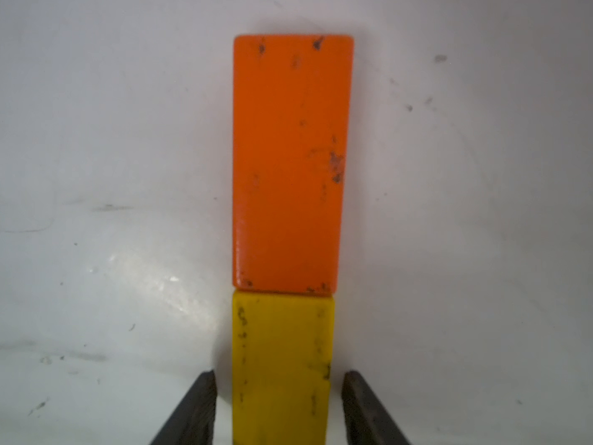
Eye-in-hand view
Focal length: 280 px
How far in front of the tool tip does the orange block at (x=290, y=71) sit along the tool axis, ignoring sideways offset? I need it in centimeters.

Roughly 1.2 centimeters.

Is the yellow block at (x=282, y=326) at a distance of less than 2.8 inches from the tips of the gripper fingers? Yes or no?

yes

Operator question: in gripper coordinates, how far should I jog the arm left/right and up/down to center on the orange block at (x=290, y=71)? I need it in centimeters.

Right: 0.3 centimeters / up: 9.0 centimeters.

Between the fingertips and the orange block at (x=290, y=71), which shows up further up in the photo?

The orange block at (x=290, y=71).

